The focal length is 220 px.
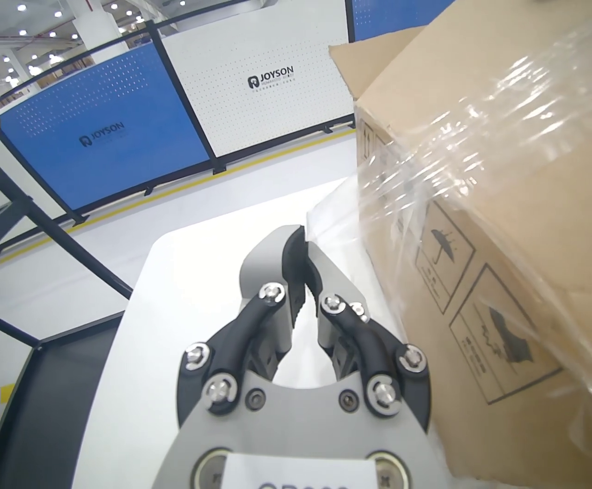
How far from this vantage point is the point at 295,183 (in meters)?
1.67

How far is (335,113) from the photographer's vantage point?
215.9 cm

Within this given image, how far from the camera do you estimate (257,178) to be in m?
1.86

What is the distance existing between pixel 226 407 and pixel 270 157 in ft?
7.37

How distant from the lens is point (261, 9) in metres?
1.51

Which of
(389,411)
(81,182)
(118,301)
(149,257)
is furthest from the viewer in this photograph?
(81,182)

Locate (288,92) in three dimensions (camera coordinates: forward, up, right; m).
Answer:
(1.924, 1.352, -0.118)

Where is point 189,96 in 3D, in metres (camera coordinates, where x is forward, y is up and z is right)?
(1.723, 1.200, -0.905)

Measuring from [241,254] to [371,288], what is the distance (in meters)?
0.19

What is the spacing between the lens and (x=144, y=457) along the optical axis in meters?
0.17

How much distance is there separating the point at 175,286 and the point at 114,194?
237.5cm

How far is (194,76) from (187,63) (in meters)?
0.10

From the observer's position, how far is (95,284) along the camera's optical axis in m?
1.32

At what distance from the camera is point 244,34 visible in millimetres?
1581

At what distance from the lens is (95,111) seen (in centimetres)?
157.6

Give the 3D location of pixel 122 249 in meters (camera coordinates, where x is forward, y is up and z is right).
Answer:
(1.531, -0.035, -1.286)

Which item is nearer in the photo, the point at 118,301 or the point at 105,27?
the point at 118,301

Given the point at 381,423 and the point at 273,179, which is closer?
the point at 381,423

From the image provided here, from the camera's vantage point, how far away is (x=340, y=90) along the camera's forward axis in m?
2.04

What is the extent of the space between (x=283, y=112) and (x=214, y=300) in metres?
2.17

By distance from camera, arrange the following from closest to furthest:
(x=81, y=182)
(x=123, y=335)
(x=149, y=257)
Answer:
(x=123, y=335) → (x=149, y=257) → (x=81, y=182)

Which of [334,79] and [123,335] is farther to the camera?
[334,79]

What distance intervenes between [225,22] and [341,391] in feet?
7.45
